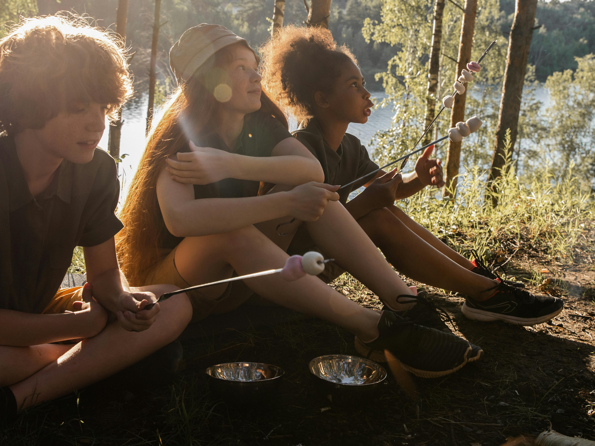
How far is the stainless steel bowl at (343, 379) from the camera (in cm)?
177.1
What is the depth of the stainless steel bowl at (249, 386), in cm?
157.0
